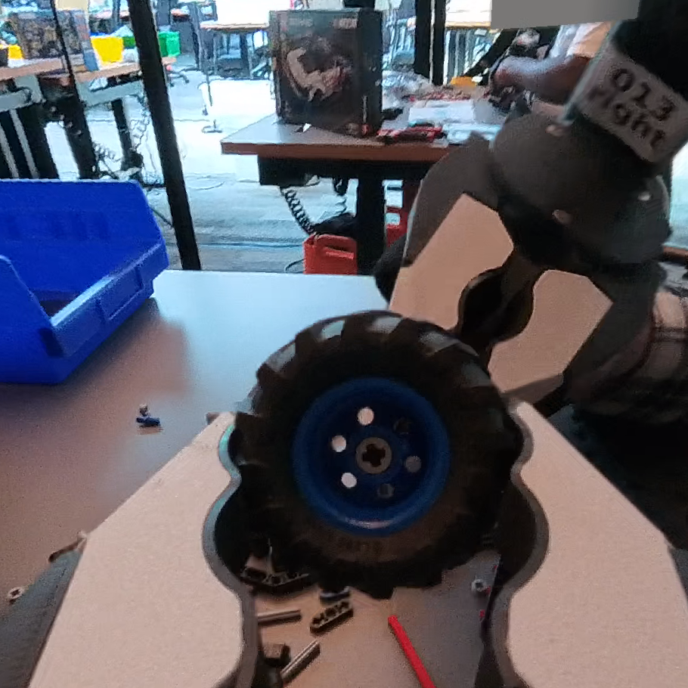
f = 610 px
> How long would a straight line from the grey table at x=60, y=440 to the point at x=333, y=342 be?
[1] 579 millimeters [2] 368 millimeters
[2] 368 millimeters
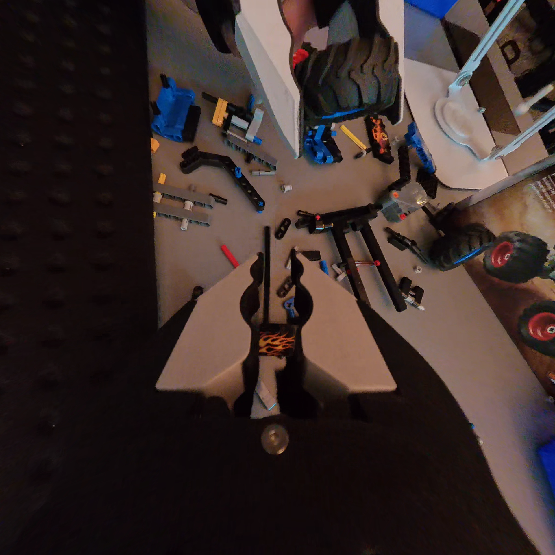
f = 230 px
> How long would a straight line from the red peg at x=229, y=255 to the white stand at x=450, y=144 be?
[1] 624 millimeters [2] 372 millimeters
[2] 372 millimeters
